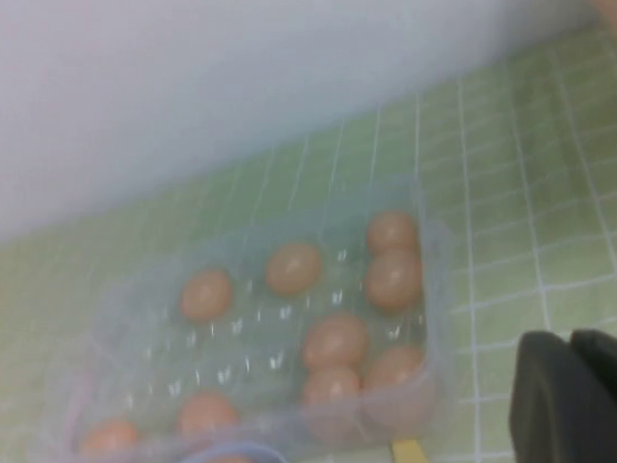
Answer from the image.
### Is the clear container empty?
No, it isn't.

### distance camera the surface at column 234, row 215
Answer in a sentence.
Relative to the camera, the surface at column 234, row 215 sits at a depth of 755 mm.

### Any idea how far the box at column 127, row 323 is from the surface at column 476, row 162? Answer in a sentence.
The estimated distance from the surface at column 476, row 162 to the box at column 127, row 323 is 361 mm.

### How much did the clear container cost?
The photo doesn't show what the container cost, so I can't tell.

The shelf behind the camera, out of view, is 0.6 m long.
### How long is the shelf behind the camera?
0.6 m

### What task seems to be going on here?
Apparently picking or sorting round brown objects

